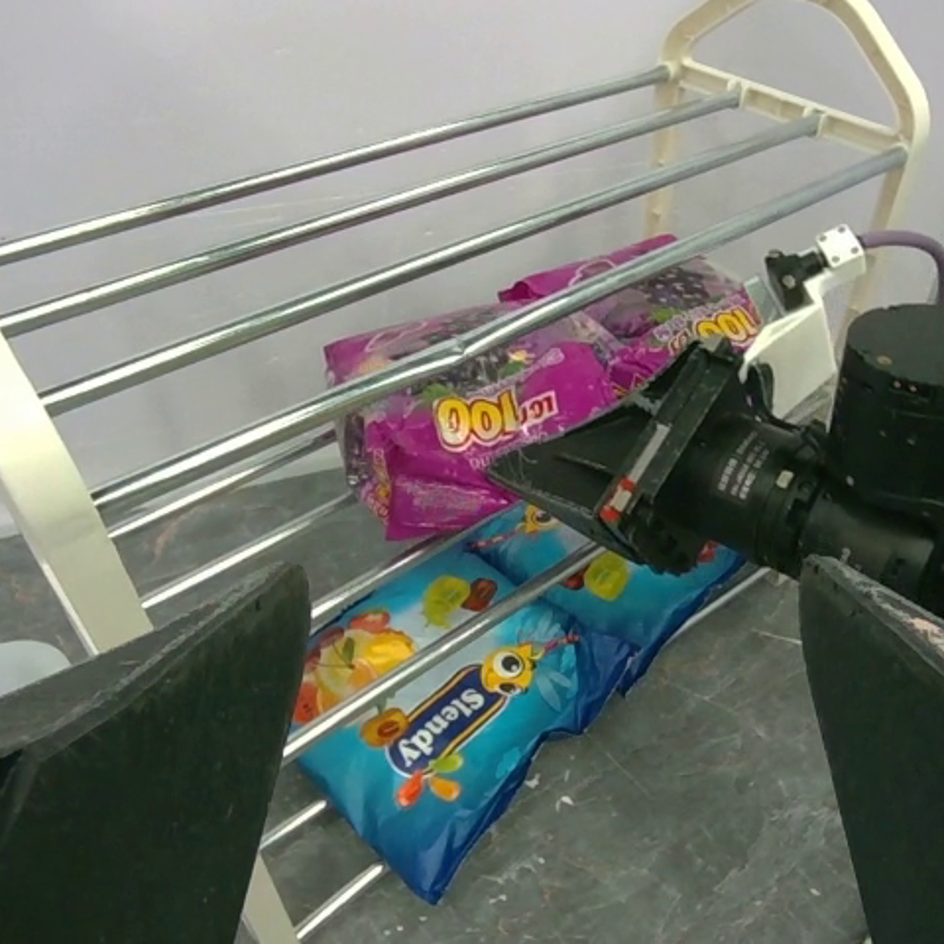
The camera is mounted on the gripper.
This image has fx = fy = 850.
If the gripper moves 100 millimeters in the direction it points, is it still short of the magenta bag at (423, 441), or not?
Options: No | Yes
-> Yes
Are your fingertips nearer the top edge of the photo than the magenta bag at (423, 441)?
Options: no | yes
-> no
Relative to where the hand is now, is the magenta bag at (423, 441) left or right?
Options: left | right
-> left
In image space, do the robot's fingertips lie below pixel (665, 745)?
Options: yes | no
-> no
